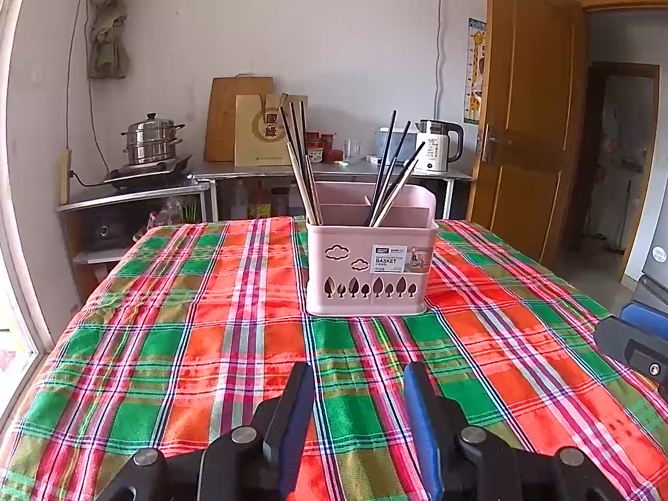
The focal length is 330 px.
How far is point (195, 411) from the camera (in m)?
0.24
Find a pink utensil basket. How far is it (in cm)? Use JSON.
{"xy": [364, 271], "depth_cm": 37.2}
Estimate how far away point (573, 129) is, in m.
1.49
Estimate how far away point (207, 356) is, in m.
0.30
